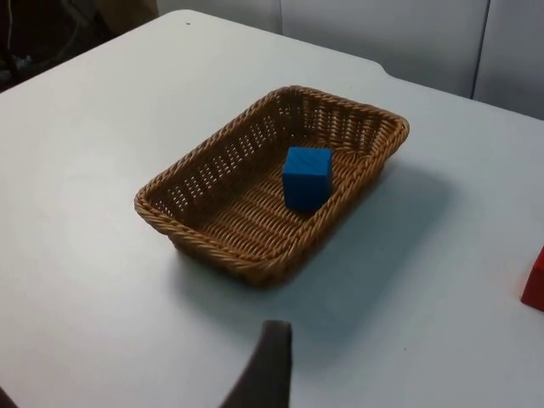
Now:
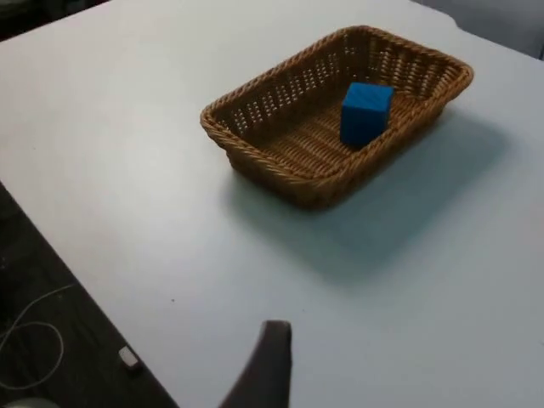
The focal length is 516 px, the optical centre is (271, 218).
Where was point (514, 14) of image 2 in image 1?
[439, 56]
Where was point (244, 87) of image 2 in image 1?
[179, 164]
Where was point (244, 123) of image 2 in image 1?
[183, 200]
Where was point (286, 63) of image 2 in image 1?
[220, 132]
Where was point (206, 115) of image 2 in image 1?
[140, 199]
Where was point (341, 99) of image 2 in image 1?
[281, 162]
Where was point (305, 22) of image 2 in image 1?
[237, 82]
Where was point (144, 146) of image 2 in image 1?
[78, 236]
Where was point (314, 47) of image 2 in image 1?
[247, 112]
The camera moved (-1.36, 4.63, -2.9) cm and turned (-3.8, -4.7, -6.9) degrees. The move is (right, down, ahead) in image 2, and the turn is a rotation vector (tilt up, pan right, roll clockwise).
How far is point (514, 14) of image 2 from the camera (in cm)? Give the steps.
Same point in image 1: (439, 56)
Lens distortion: small
Corrected for the turn = (439, 56) rotated by (3.8, 4.7, 6.9) degrees = (513, 37)
Parallax in y = 37 - 14 = 23 px
Pixels from centre = 37 - 218 = -181 px
Depth = (focal length * move down - pixels from centre * move ahead) / parallax = (516 * 4.63 - (-181) * (-2.9)) / 23 = (2389.08 - 524.9) / 23 = 1864.18 / 23 = 81.1 cm
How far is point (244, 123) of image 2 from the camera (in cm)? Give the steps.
Same point in image 1: (183, 200)
Lens distortion: small
Corrected for the turn = (183, 200) rotated by (3.8, 4.7, 6.9) degrees = (230, 158)
Parallax in y = 158 - 123 = 35 px
Pixels from centre = 158 - 218 = -60 px
Depth = (focal length * move down - pixels from centre * move ahead) / parallax = (516 * 4.63 - (-60) * (-2.9)) / 35 = (2389.08 - 174) / 35 = 2215.08 / 35 = 63.3 cm
